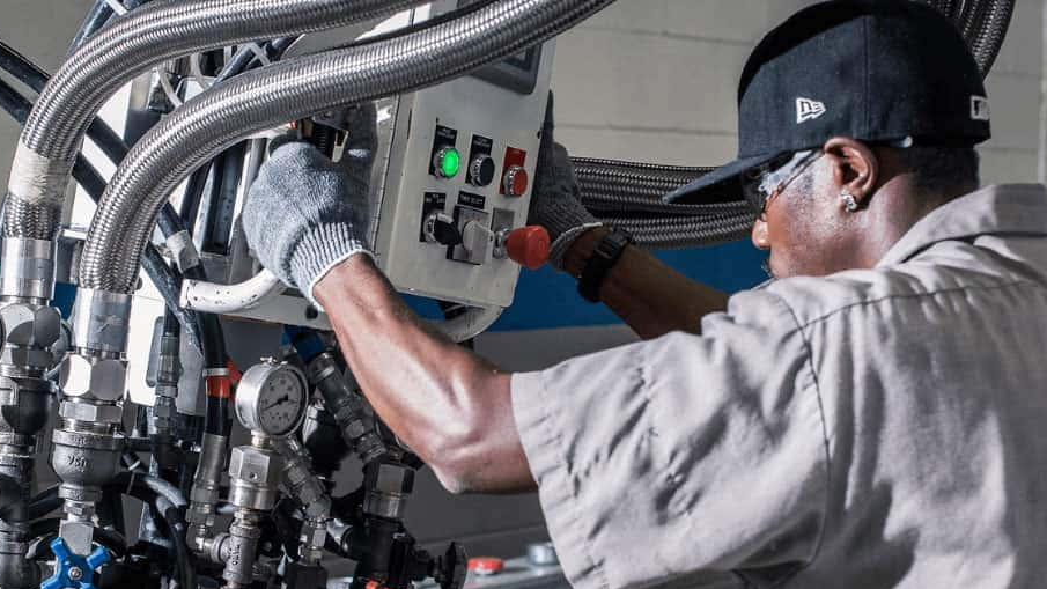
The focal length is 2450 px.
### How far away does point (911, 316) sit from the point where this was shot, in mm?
About 1938 mm.

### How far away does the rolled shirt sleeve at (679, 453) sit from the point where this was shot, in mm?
About 1918 mm.

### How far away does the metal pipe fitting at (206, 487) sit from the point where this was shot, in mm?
About 2205 mm.

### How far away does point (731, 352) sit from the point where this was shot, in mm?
About 1929 mm.

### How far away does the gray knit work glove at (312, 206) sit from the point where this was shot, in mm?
About 2092 mm.

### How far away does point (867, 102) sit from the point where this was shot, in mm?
About 2092 mm.

